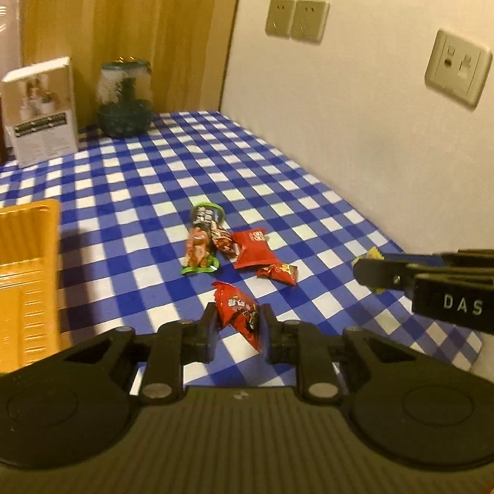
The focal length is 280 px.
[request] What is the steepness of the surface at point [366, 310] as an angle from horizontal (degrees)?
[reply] Roughly 0 deg
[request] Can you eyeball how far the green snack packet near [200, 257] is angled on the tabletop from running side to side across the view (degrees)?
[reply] Roughly 89 deg
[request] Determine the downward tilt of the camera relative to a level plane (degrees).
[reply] Roughly 43 deg
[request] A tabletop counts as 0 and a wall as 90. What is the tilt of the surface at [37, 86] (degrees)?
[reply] Roughly 90 deg
